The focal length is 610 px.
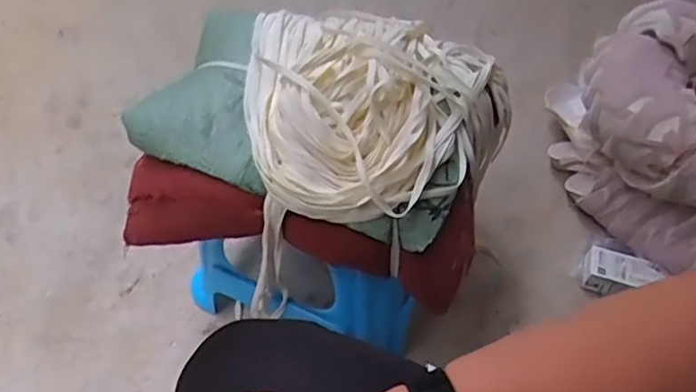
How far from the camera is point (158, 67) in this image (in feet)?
3.601

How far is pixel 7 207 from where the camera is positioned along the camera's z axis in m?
0.944

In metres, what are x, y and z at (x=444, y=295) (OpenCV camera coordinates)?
(0.102, 0.106, 0.644)

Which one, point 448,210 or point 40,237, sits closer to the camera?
point 448,210

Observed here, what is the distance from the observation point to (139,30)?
4.009ft

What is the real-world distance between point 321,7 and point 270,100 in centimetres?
73.3

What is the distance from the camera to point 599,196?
0.960 metres

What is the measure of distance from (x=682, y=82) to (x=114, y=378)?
910 millimetres

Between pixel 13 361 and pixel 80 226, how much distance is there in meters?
0.212

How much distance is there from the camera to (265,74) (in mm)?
636

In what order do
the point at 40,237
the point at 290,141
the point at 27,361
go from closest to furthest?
the point at 290,141 < the point at 27,361 < the point at 40,237

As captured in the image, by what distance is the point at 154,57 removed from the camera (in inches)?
44.57

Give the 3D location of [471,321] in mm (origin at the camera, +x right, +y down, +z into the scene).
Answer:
(182, 186, 895)

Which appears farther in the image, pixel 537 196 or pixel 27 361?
pixel 537 196

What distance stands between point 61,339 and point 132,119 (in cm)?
38.2

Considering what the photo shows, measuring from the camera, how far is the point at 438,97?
642mm

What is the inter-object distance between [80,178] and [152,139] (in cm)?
44.2

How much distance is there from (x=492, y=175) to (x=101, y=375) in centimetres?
66.7

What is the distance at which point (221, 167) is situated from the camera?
599 mm

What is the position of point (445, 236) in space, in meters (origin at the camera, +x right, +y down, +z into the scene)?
(0.099, 0.041, 0.614)

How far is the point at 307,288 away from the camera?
0.881 metres

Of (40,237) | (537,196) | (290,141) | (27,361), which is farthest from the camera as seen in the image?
(537,196)

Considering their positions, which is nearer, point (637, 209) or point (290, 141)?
point (290, 141)
